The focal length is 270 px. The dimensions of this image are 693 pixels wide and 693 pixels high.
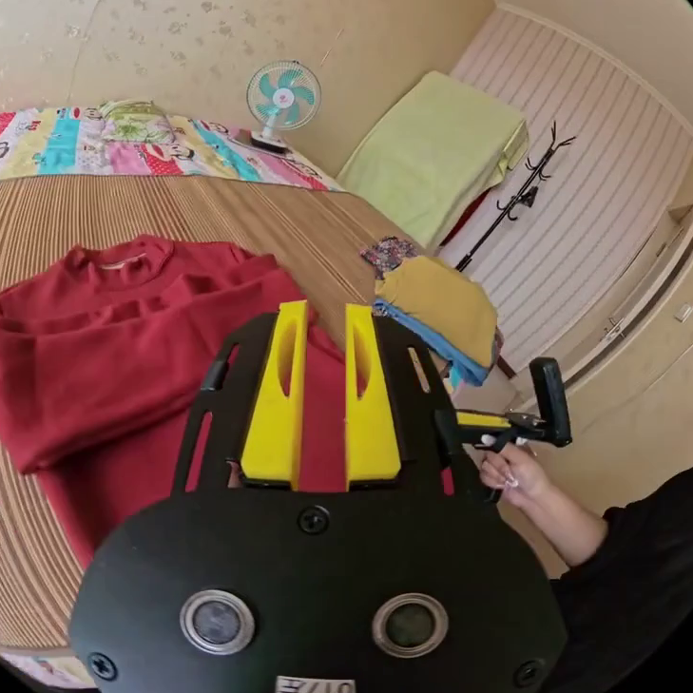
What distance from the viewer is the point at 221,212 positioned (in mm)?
537

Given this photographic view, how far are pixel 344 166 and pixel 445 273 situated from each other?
1.690 m

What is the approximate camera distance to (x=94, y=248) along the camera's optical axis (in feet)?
0.968

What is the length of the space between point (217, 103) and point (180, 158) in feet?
2.249

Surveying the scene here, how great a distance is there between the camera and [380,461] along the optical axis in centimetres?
6.9

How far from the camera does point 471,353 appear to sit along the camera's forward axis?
61.1 cm

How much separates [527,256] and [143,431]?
247.3 cm

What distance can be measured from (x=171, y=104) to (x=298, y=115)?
0.638 m

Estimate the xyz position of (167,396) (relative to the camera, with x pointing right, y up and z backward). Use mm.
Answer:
(-183, -57, -239)

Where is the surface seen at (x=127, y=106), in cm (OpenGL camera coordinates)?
(-83.4, 89.1, -52.5)

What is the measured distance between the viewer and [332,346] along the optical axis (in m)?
0.423

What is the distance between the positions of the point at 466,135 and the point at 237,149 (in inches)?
63.19

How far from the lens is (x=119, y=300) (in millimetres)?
272

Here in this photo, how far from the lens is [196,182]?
1.849 ft

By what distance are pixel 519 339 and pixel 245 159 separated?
2403 millimetres

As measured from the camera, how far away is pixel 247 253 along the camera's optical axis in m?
0.455

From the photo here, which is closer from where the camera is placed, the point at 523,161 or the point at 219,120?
the point at 219,120

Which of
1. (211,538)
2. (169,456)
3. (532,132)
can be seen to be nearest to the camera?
(211,538)

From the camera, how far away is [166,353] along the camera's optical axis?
0.258 metres

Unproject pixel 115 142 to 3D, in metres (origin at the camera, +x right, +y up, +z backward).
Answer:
(-0.750, 0.641, -0.490)

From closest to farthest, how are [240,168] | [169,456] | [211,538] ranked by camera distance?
[211,538]
[169,456]
[240,168]

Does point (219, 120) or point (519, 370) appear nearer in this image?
point (219, 120)
